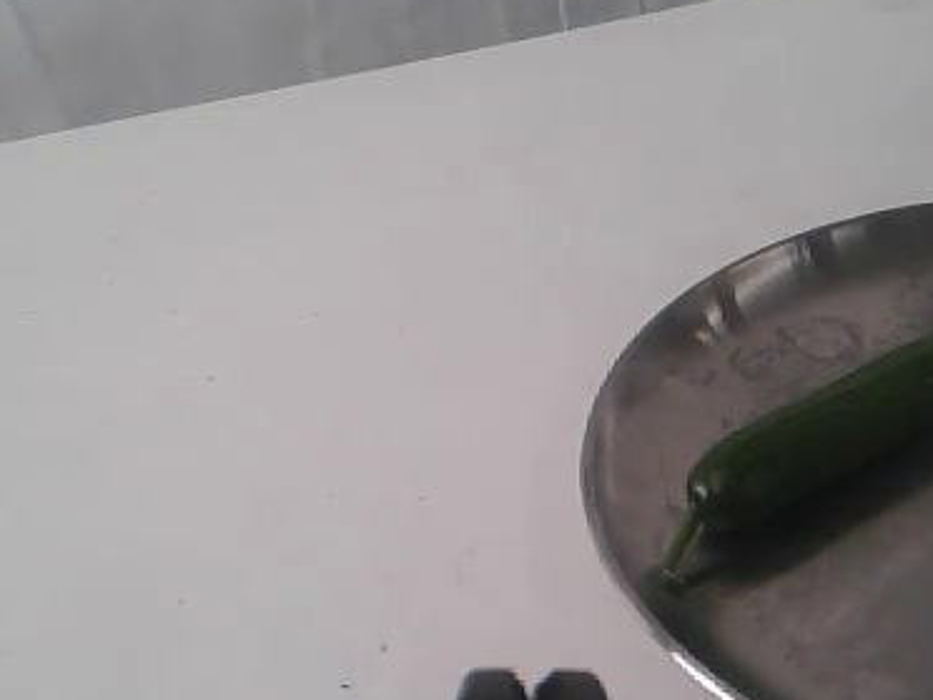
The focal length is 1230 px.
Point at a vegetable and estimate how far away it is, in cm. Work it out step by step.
Position in the image: (801, 447)
Opposite edges: (812, 391), (858, 466)
Apparent span = sqrt((858 - 812)^2 + (466 - 391)^2) = 88 px
Actual span ≈ 2.2 cm
Distance from the camera = focal length * actual span / apparent span = 1230 * 2.2 / 88 = 30.8 cm
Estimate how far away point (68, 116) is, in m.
0.677
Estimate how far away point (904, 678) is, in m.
0.268
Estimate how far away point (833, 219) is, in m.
0.437
